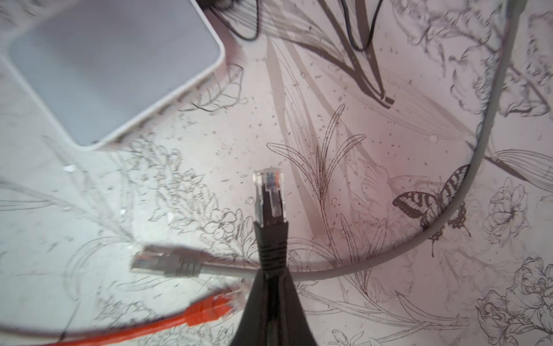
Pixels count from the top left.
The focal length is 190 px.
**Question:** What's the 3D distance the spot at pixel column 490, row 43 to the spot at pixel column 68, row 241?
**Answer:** 38 centimeters

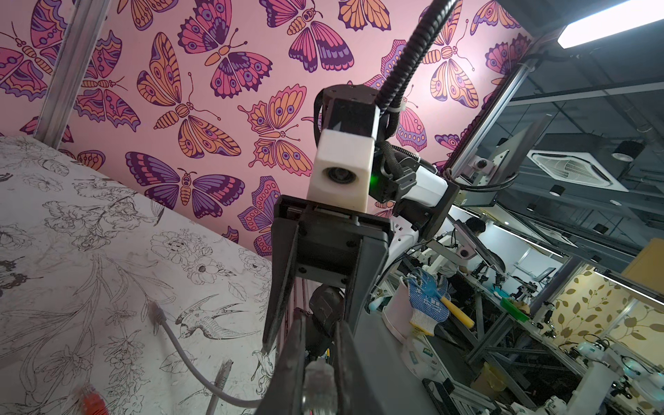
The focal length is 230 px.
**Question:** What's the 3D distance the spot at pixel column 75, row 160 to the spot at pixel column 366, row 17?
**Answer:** 83 centimeters

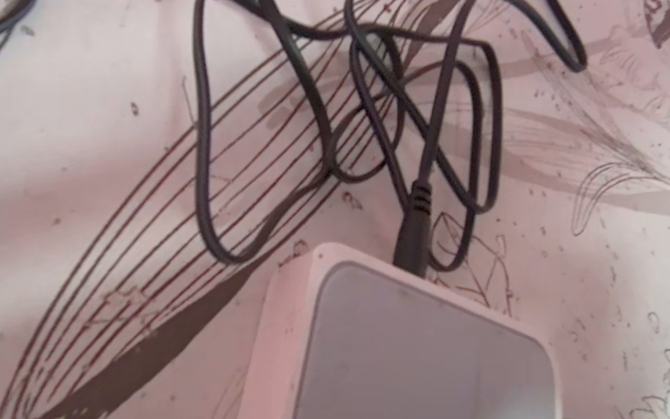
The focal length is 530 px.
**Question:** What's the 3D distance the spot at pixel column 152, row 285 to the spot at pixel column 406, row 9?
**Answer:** 12 centimeters

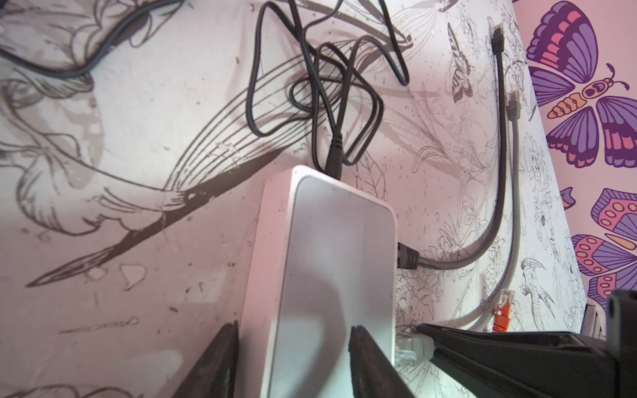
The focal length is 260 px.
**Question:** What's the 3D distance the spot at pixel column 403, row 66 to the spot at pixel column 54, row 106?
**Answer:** 22 centimeters

